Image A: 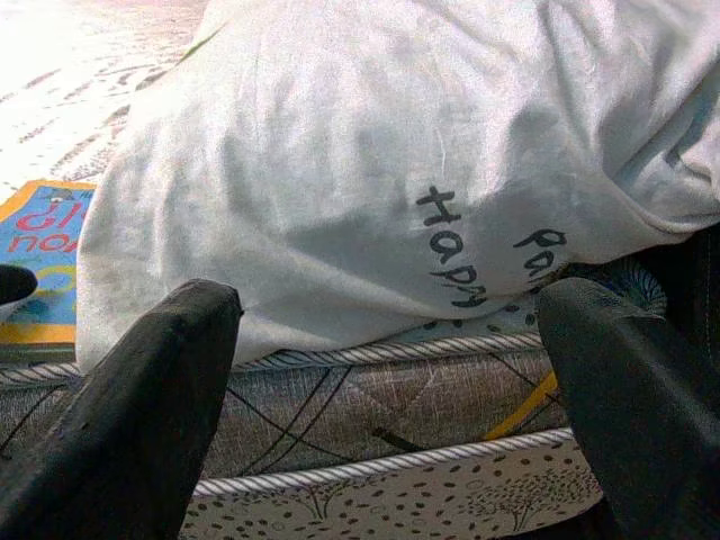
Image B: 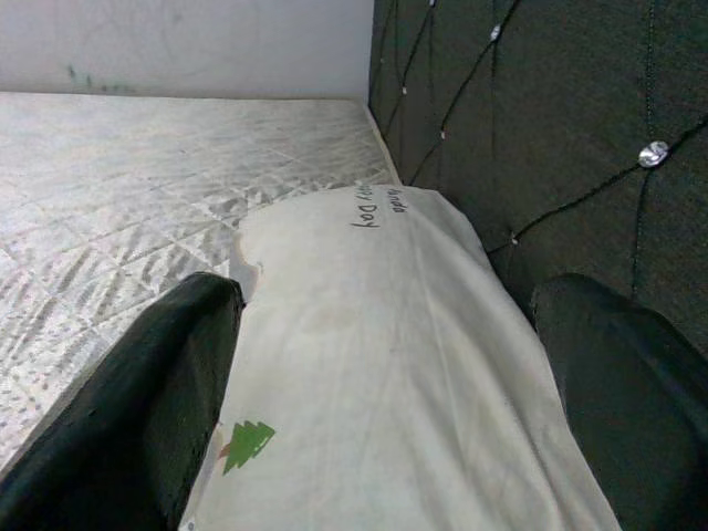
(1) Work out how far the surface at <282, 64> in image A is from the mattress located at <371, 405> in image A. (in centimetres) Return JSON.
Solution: {"answer_cm": 17.3}
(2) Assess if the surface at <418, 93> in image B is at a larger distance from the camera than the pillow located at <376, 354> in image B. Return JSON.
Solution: {"answer": true}
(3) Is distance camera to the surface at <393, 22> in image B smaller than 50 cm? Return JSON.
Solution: {"answer": false}
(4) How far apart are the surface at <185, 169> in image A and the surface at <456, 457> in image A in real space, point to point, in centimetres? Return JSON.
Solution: {"answer_cm": 20.4}
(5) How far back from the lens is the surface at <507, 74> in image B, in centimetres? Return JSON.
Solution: {"answer_cm": 49.8}
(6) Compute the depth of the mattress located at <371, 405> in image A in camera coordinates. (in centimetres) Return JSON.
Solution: {"answer_cm": 24.2}
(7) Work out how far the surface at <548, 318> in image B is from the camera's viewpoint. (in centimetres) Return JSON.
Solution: {"answer_cm": 9.9}
